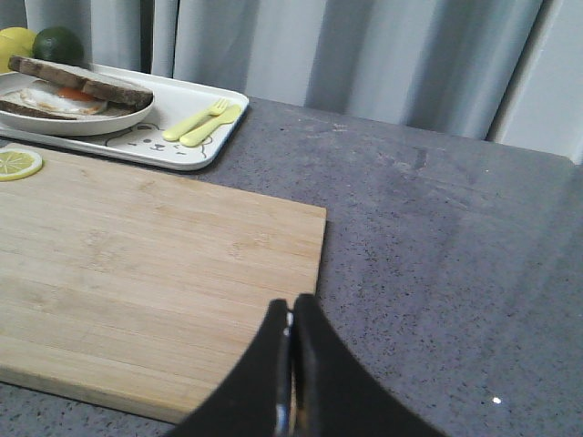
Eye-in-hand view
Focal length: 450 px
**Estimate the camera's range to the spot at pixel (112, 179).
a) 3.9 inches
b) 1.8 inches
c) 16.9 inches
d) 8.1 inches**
c

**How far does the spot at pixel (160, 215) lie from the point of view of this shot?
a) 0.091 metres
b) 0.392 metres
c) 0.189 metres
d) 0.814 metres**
b

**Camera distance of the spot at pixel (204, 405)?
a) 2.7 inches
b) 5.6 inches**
a

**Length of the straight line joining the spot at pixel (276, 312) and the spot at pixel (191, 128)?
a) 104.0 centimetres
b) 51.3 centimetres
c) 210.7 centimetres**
b

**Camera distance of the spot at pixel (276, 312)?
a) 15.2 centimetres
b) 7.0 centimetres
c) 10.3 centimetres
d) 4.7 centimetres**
c

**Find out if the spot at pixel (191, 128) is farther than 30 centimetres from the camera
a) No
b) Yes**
b

